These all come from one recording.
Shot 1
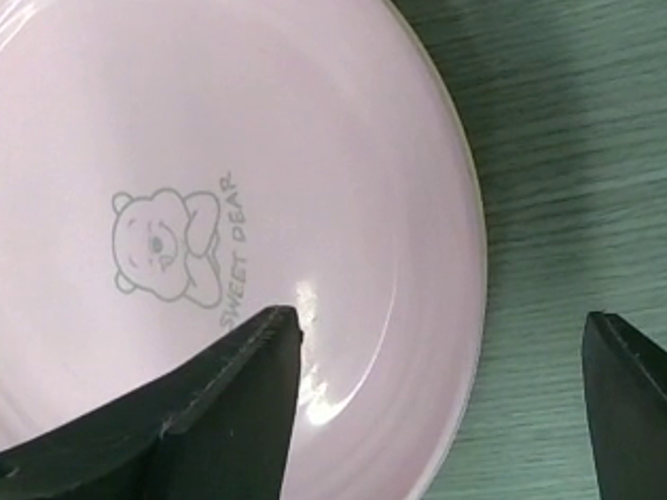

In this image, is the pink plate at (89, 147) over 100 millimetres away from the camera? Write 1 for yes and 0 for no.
1
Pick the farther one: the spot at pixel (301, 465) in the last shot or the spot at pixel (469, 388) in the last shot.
the spot at pixel (301, 465) in the last shot
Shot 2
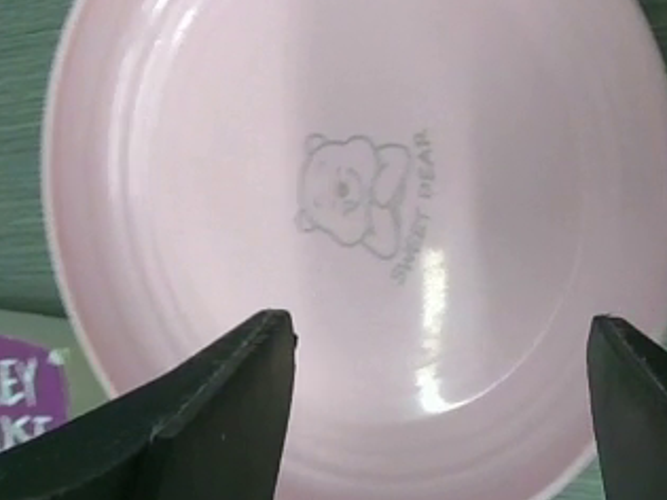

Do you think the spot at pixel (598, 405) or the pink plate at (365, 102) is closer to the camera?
The spot at pixel (598, 405) is closer.
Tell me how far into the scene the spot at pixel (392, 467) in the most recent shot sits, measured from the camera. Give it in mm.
I'd estimate 246 millimetres.
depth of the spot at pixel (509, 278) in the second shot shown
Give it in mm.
Roughly 223 millimetres.
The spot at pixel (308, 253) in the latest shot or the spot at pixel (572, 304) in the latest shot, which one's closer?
The spot at pixel (572, 304) in the latest shot is closer.
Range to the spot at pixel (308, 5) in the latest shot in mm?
Close to 239 millimetres.
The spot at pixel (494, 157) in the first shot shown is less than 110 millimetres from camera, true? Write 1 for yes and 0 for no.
0
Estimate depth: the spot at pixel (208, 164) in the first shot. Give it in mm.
The spot at pixel (208, 164) in the first shot sits about 236 millimetres away.
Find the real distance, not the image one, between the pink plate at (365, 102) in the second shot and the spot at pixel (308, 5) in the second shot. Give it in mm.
32 millimetres or so.
